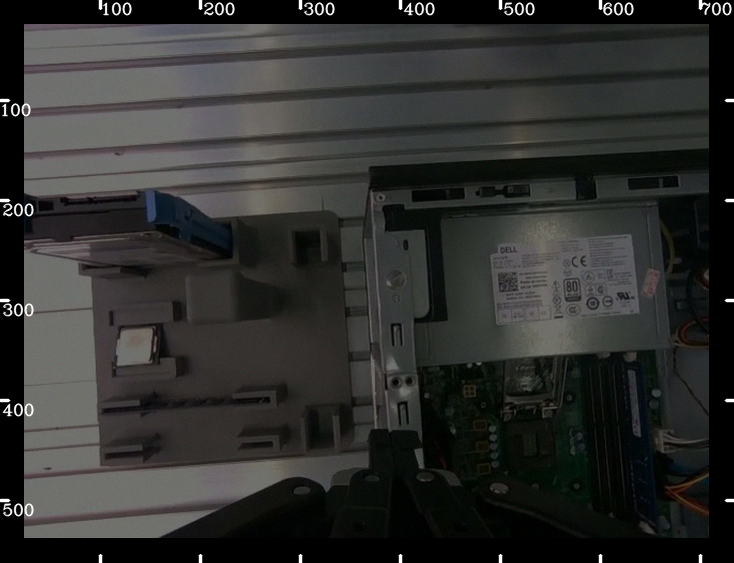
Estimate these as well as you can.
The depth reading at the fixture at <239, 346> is 36.5 centimetres.
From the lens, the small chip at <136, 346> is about 35.4 centimetres away.
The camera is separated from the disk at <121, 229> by 22.1 centimetres.
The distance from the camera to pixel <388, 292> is 20.7 centimetres.
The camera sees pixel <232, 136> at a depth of 38.0 centimetres.
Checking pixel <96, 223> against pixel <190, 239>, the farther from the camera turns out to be pixel <190, 239>.
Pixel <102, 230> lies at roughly 22.1 centimetres from the camera.
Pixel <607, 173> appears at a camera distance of 21.5 centimetres.
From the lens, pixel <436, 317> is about 21.0 centimetres away.
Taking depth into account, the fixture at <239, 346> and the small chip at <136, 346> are 8.5 centimetres apart.
